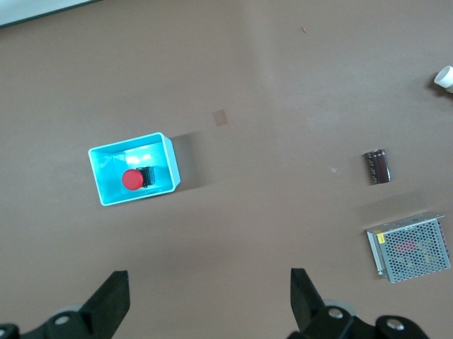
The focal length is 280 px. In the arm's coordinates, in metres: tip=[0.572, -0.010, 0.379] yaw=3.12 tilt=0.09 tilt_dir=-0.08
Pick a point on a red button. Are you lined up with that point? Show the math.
Red button: pixel (132, 178)
Spot straight below the gripper: (241, 187)
Error right in the picture ≈ -0.189 m
Error up in the picture ≈ 0.028 m
Picture right, in the arm's axes = (cos(yaw), sin(yaw)) = (cos(3.12), sin(3.12)) = (-1.000, 0.022)
Picture up, in the arm's axes = (-sin(yaw), cos(yaw)) = (-0.022, -1.000)
Move = error right · picture right + error up · picture up = -0.189 · (-1.000, 0.022) + 0.028 · (-0.022, -1.000) = (0.188, -0.032) m
Target = tip + move = (0.572, -0.010) + (0.188, -0.032) = (0.760, -0.042) m
Distance to move = √(0.188² + (-0.032)²) = 0.191 m
Lined up (within 0.02 m)? 0.191 ≥ 0.02, so no
